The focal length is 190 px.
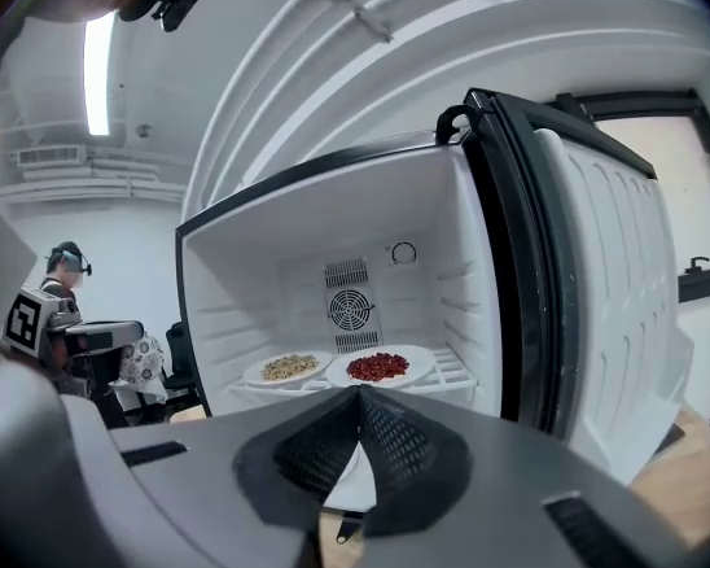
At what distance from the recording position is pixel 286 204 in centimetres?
21.2

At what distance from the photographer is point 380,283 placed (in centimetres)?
37.7

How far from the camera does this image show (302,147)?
1.043 metres

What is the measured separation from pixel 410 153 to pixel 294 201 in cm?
13.2

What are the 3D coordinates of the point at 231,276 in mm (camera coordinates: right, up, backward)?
(-219, 14, -316)

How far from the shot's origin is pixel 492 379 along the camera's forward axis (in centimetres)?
14.5

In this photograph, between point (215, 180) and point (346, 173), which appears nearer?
point (346, 173)

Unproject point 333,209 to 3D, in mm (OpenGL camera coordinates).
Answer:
(-27, 95, -240)

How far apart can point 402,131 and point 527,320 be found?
0.999 m

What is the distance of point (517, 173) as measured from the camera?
0.324 feet

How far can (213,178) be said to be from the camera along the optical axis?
1.126m

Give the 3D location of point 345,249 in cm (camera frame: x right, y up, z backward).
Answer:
(-2.0, 7.0, -39.3)

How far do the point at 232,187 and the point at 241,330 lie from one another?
1.379m

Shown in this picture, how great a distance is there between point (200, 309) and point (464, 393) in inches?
14.66

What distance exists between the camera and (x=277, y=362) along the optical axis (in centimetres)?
31.4

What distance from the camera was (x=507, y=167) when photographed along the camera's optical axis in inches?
4.11

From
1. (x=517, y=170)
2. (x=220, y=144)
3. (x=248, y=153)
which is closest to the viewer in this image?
(x=517, y=170)

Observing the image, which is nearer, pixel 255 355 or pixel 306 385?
pixel 306 385

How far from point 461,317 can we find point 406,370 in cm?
9.9

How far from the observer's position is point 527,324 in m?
0.110

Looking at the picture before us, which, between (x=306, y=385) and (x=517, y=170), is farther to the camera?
(x=306, y=385)

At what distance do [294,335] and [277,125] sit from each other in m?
1.034

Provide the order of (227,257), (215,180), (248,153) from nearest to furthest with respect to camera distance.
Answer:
1. (227,257)
2. (248,153)
3. (215,180)
